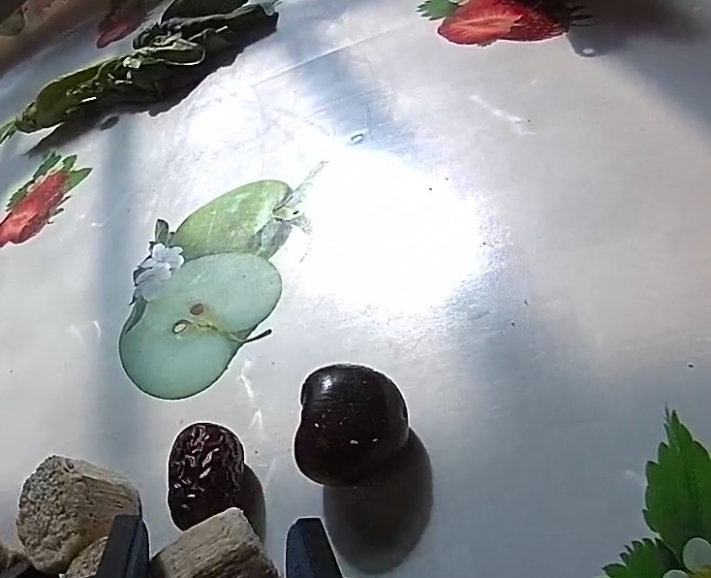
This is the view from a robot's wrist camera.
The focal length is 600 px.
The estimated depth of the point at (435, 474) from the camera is 4.9 inches.
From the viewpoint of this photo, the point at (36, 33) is 20.3 inches away.
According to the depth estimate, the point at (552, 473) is 4.5 inches from the camera.
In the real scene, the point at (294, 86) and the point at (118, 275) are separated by 4.5 inches, point to point.
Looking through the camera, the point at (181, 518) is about 5.0 inches away.
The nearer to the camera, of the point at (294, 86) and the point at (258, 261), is the point at (258, 261).
